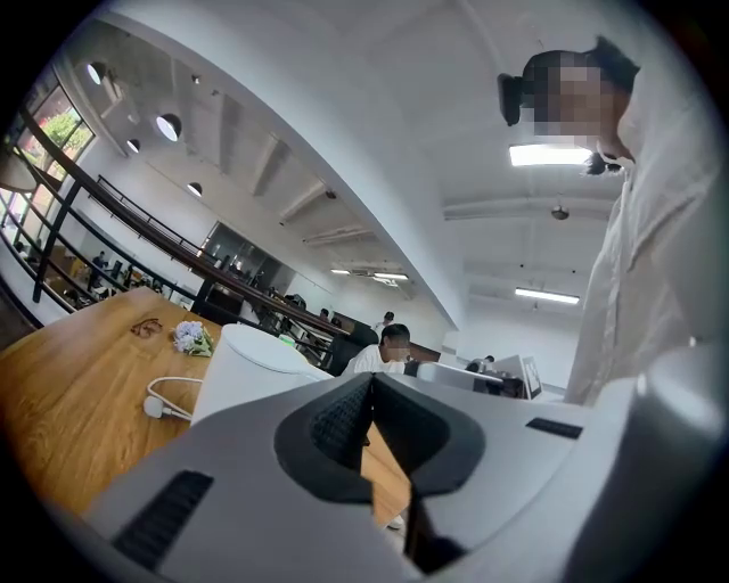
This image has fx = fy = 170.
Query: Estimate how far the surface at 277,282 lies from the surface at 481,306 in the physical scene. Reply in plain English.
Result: roughly 20.8 ft
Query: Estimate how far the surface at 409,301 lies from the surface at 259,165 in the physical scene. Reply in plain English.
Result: roughly 18.4 ft
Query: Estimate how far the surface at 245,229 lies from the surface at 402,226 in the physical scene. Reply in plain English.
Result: roughly 16.5 ft
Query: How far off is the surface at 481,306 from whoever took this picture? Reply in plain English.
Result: That's 12.9 ft.
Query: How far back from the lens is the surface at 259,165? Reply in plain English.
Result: The surface at 259,165 sits about 10.7 ft away.
